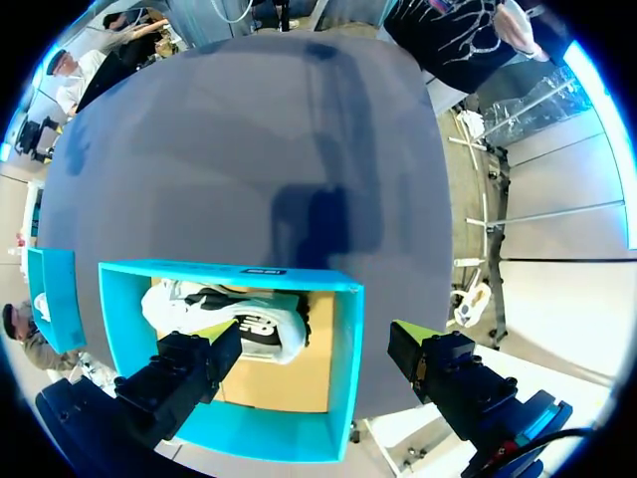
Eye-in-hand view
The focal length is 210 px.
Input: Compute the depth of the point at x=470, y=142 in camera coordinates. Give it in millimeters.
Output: 1194
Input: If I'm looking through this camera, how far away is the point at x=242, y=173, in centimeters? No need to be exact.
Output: 34
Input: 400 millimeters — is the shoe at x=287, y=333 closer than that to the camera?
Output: Yes.
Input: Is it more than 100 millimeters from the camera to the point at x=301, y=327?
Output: Yes.
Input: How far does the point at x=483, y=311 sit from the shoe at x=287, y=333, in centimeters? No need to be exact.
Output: 163
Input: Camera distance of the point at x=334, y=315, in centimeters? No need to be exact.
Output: 33
